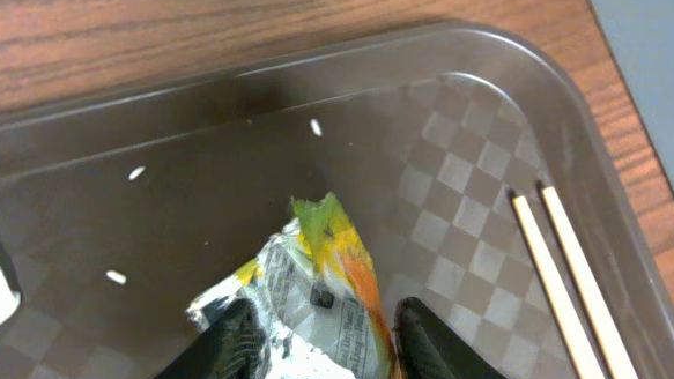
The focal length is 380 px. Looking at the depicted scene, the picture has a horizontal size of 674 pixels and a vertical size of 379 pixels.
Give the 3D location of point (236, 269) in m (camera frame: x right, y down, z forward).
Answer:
(-0.034, 0.027, 0.124)

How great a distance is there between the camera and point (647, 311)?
0.143m

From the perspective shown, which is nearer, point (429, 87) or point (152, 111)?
point (152, 111)

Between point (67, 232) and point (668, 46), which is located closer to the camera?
point (67, 232)

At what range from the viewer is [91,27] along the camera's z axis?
13.4cm

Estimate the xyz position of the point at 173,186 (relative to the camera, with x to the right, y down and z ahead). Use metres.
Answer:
(-0.055, -0.001, 0.126)

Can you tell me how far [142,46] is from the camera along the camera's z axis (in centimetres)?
13.5

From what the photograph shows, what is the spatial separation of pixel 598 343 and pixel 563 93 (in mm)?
96

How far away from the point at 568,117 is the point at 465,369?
0.418 ft

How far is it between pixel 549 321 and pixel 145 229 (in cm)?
14.8

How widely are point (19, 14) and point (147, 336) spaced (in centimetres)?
12.3

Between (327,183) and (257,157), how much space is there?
0.027m

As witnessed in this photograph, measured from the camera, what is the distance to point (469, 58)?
0.152 meters

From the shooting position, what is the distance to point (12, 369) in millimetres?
109

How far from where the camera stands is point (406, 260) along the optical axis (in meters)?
0.135

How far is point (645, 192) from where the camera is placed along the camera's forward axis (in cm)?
16.1

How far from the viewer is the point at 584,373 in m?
0.138

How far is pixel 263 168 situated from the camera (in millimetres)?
132

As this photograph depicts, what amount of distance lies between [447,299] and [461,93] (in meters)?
0.080

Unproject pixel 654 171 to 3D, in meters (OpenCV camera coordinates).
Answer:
(0.138, -0.008, 0.164)
